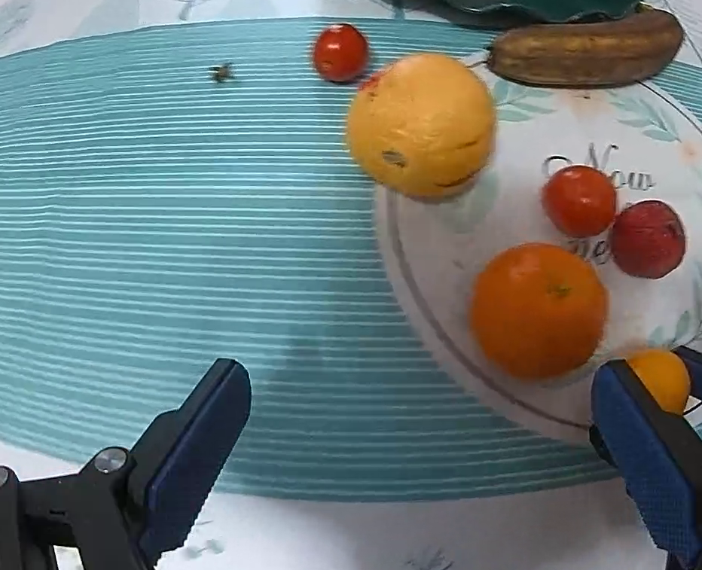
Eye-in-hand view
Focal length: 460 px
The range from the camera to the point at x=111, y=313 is 6.6 in.
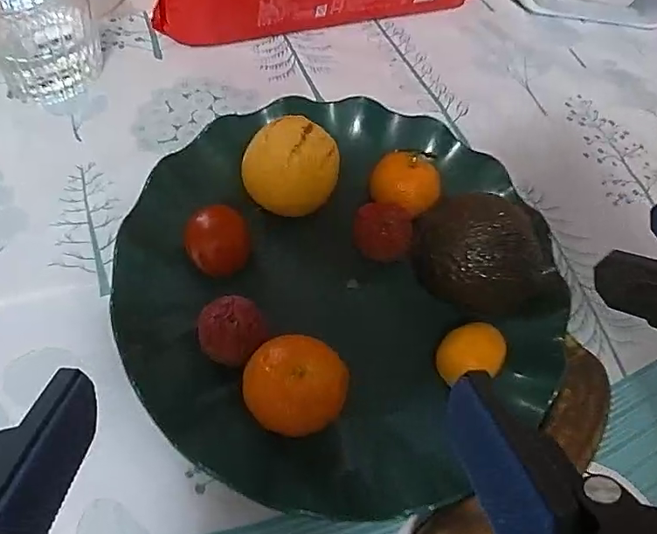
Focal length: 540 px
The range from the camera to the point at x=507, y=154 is 14.3 in.
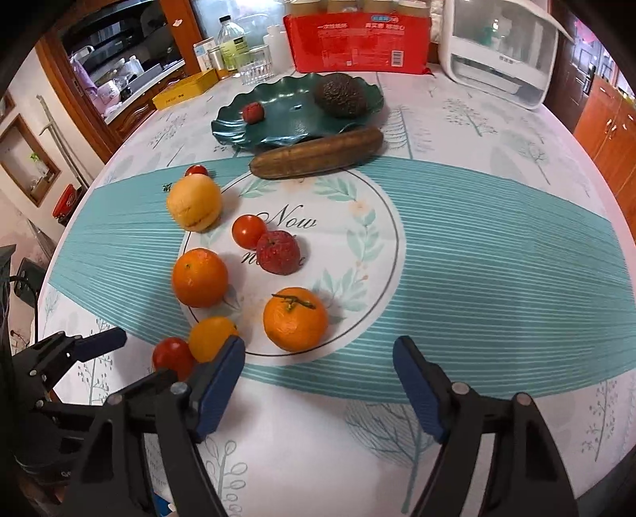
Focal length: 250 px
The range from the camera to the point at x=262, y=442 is 5.2 in.
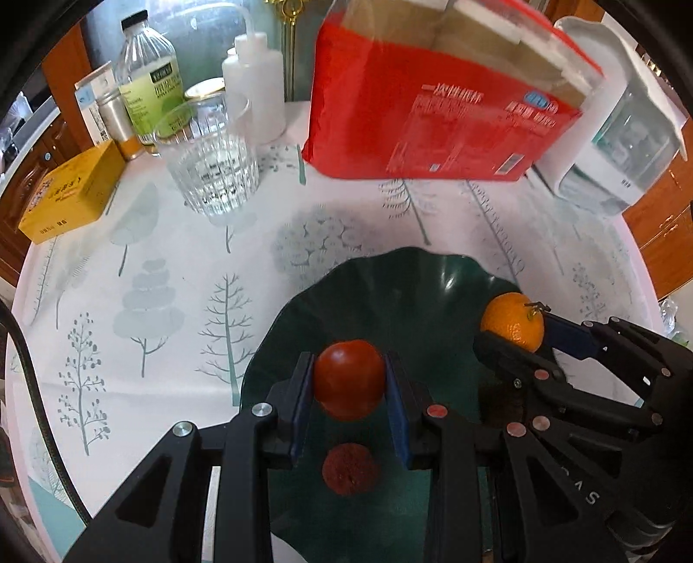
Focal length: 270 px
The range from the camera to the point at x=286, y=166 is 9.4 in.
